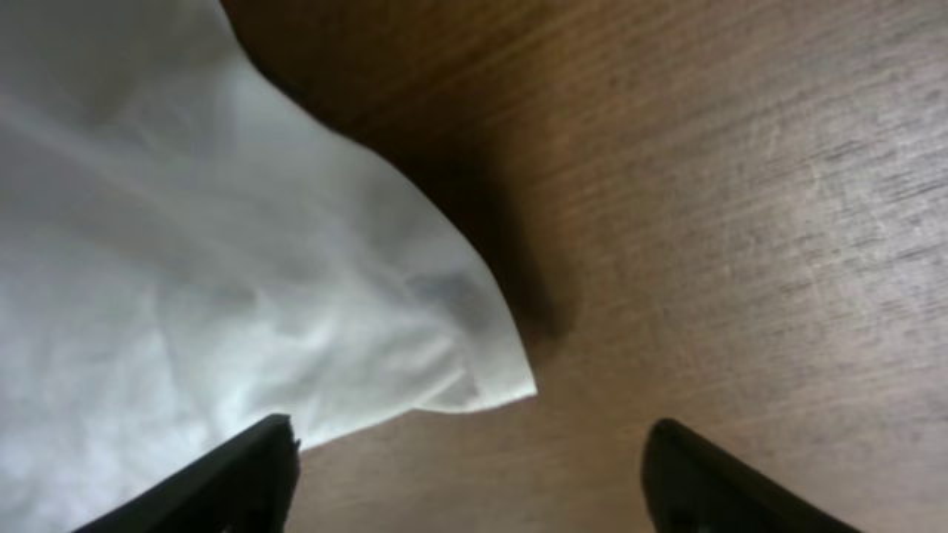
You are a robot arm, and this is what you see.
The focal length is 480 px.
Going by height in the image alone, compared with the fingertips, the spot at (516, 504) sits lower.
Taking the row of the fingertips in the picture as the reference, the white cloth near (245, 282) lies above it.
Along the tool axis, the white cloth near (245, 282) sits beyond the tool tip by 1.4 in.
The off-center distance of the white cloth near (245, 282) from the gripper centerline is 2.2 in left.
